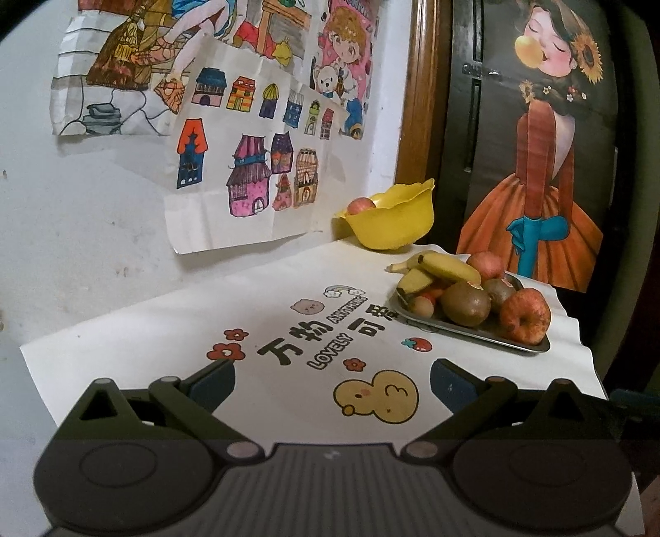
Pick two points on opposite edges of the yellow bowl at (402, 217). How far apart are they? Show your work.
True span ~ 16.5 cm
Edge pixels: (356, 237), (432, 199)
Apparent span = sqrt((432 - 356)**2 + (237 - 199)**2) = 85 px
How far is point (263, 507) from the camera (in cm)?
4.3
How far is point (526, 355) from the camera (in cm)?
28.0
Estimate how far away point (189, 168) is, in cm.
29.2
